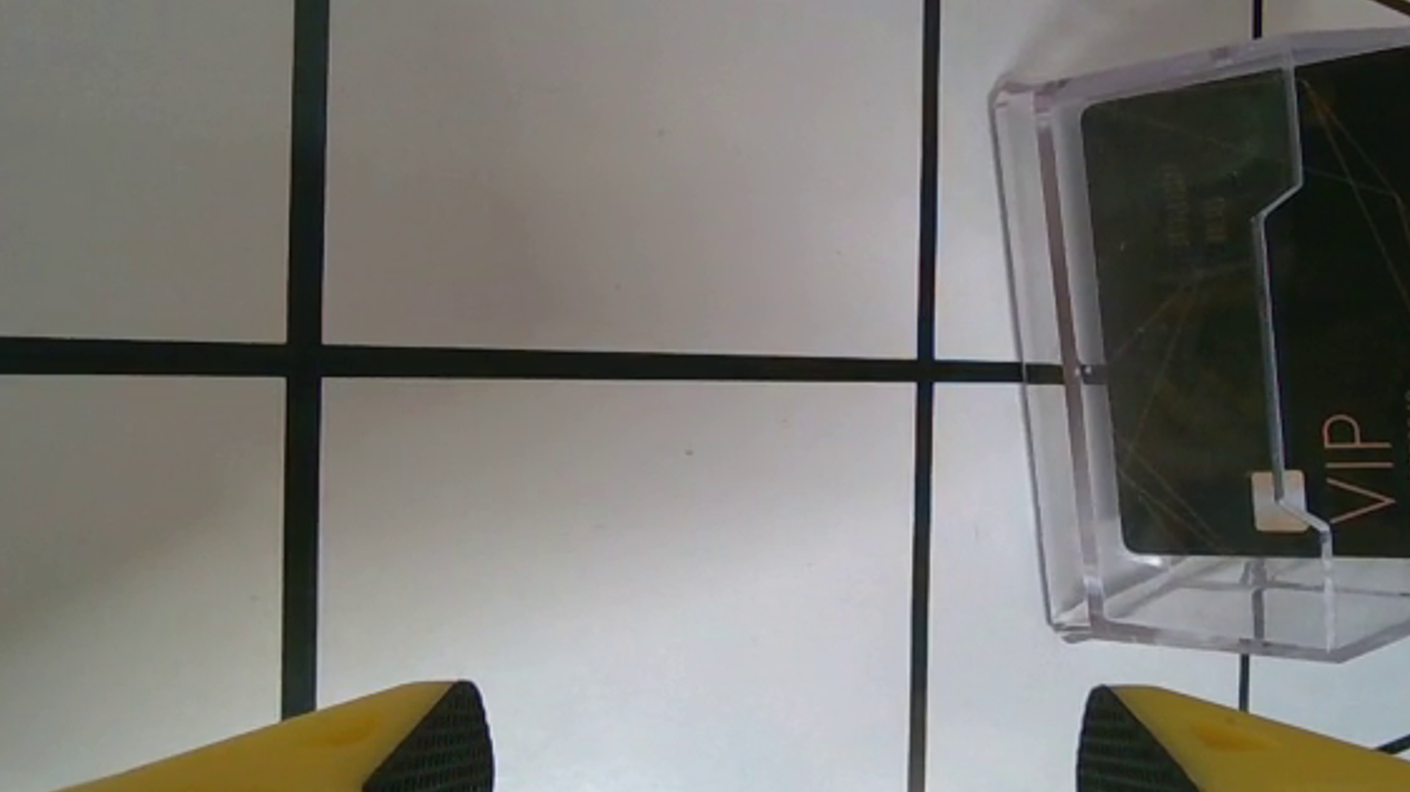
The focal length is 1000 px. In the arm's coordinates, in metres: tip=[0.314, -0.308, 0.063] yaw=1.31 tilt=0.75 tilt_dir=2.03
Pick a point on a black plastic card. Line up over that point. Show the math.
Black plastic card: pixel (1278, 300)
Going straight down, the gripper lands at: (559, 616)
Error right in the image ≈ 0.111 m
Error up in the image ≈ 0.046 m
Image right, in the arm's axes = (cos(yaw), sin(yaw)) = (cos(1.31), sin(1.31)) = (0.258, 0.966)
Image up, in the arm's axes = (-sin(yaw), cos(yaw)) = (-0.966, 0.258)
Move = error right × image right + error up × image up = 0.111 × (0.258, 0.966) + 0.046 × (-0.966, 0.258) = (-0.016, 0.119) m
Goal = tip + move = (0.314, -0.308) + (-0.016, 0.119) = (0.298, -0.189) m
Length of the move = √((-0.016)² + 0.119²) = 0.120 m
Lined up before the move (within 0.02 m)? 0.120 ≥ 0.02, so no
